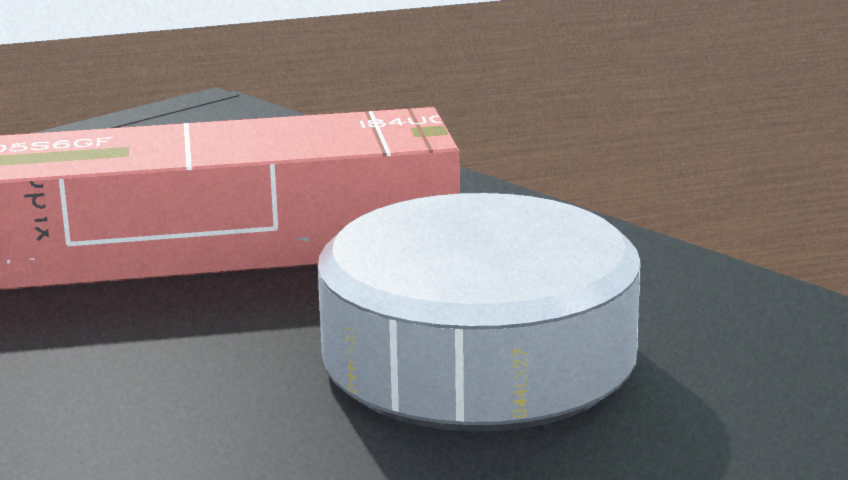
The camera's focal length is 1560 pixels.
What's the depth of the can near [479, 310] in this frame? Use metres. Format: JSON
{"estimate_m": 0.376}

Is the spot at [631, 71] set back farther from the camera than the spot at [588, 253]? Format: JSON
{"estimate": true}

What is the distance between the can near [479, 310] and the spot at [588, 253], measured point to point? Use metres. Format: JSON
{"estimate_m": 0.043}

How far into the scene is the spot at [726, 389], counting from the camera? Use metres. Format: JSON
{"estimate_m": 0.408}

does the spot at [295, 274] sit closer to the lens than the spot at [336, 322] does
Format: JSON
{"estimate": false}

How much distance separates the camera from the spot at [404, 334]? Use metres. Format: JSON
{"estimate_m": 0.380}

the depth at the spot at [394, 214]? Use metres. Format: JSON
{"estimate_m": 0.433}

Measure the spot at [404, 334] to the spot at [726, 389], straight line. Use metres. Format: JSON
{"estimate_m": 0.090}

